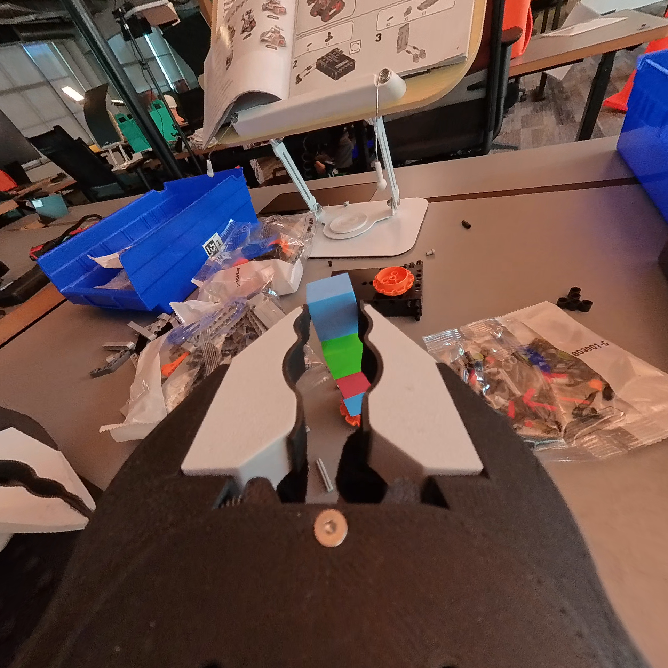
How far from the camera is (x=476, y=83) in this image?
1.08 metres

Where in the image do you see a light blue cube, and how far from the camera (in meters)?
(331, 300), 0.139 meters

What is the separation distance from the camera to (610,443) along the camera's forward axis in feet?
0.55

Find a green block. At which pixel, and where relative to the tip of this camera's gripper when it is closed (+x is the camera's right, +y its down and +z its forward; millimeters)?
[342, 356], offset (5, 28, 14)

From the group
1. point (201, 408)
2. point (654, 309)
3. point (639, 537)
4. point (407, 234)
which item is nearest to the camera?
point (201, 408)

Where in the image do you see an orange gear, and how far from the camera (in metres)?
(394, 281), 0.280 metres

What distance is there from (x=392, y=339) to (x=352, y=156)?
8.467 ft

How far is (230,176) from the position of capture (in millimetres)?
473

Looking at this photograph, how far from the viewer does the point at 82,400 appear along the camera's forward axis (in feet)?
1.08

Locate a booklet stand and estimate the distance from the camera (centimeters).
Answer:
(361,231), 42.3 centimeters

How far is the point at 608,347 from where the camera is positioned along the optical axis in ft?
0.68

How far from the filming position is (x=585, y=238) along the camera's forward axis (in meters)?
0.30

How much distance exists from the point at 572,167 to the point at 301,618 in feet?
1.92

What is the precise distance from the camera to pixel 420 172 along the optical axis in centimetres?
54.2

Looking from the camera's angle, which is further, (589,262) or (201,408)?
(589,262)

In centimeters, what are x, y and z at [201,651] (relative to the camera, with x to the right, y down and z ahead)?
(-1.8, 4.2, 3.7)

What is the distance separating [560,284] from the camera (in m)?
0.27

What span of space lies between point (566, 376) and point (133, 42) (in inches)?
103.40

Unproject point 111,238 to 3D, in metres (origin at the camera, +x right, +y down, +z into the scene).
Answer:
(-0.396, -0.169, 0.499)

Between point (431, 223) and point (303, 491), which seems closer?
point (303, 491)

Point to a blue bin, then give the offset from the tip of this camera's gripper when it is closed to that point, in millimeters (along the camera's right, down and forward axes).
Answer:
(144,246), offset (-243, -98, 207)

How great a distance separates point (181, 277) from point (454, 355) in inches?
15.38

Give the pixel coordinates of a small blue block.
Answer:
(354, 403)
